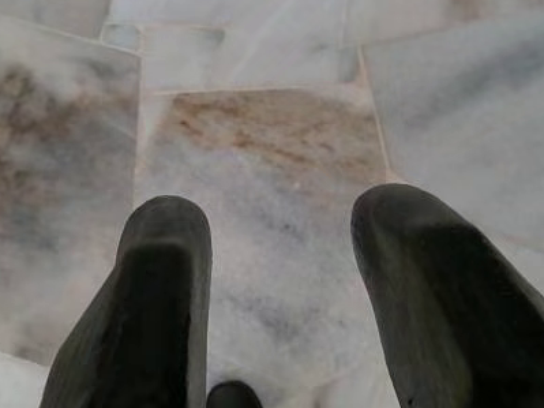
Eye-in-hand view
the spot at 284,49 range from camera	29 in
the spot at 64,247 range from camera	27 in
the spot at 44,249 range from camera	27 in
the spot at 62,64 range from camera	29 in
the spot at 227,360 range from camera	26 in
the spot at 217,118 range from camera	29 in
